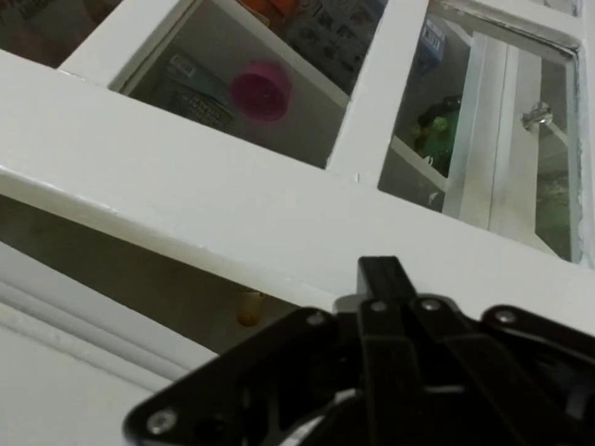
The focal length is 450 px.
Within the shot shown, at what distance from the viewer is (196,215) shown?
0.179m

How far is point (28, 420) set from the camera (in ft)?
0.662

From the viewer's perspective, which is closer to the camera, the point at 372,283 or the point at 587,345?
the point at 587,345

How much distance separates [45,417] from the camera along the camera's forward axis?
20.6cm

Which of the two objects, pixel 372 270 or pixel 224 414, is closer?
pixel 224 414

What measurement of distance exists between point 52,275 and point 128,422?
7.66 inches

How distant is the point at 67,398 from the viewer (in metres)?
0.213

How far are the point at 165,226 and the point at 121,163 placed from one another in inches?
1.33

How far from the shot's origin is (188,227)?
17.6 centimetres

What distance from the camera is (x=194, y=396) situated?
0.300ft

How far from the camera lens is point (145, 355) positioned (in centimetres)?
25.4

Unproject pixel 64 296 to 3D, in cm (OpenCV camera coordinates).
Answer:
(-12.6, 4.0, 24.7)

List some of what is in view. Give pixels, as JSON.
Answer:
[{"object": "pink cup", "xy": [261, 91]}, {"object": "glass knob", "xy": [538, 116]}]

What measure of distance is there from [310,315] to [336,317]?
0.042 ft

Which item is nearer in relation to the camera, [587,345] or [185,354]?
[587,345]

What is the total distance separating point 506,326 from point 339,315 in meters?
0.044

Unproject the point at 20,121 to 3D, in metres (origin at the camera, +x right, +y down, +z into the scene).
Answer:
(-0.112, -0.041, 0.184)

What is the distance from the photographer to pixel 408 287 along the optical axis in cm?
14.2
